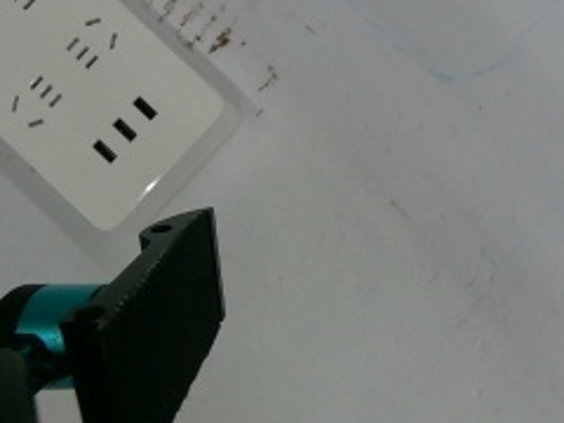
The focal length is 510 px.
### the depth at pixel (536,38)?
Relative to the camera, pixel (536,38) sits at a depth of 0.245 m.

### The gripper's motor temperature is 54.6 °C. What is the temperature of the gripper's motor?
The motor temperature is 54.6 °C.

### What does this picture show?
It shows a black and teal gripper part near a white power strip on a pale, marked surface.

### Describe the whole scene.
A white power strip with socket slots and three USB-style ports lies at the upper left on a whitish surface. A black gripper part with a shiny teal section reaches in from the lower left. The surface has brown marks near the strip and a faint blue curved line at the upper right, and is otherwise mostly empty.

### From where this photo was taken, how far away is pixel (233,170)?
The camera is separated from pixel (233,170) by 0.274 m.

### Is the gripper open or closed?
It can't be told from this view, because only one part of the gripper is clearly visible.

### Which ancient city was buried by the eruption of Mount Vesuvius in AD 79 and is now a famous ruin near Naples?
That city was Pompeii.

